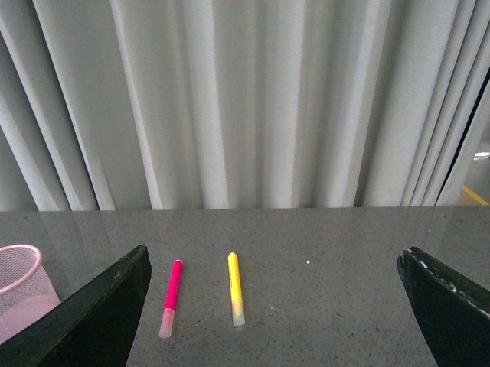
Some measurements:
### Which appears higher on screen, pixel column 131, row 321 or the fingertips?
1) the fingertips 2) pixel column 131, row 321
1) the fingertips

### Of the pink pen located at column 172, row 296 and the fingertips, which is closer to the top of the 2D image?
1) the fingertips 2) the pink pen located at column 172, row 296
1) the fingertips

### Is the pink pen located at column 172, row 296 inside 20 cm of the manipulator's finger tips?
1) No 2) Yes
1) No

